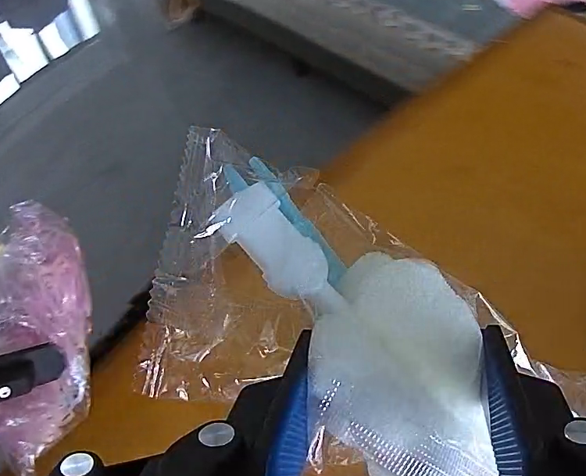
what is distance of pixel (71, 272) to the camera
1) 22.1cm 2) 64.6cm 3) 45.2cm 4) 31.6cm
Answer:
1)
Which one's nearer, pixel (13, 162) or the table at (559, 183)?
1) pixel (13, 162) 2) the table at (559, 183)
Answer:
2)
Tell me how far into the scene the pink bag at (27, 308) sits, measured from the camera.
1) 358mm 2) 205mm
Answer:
2)
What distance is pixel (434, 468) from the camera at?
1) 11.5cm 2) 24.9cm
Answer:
1)
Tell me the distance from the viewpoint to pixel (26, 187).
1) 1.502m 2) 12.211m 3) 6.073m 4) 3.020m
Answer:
1)
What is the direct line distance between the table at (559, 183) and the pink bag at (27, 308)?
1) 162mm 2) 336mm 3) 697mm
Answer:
2)
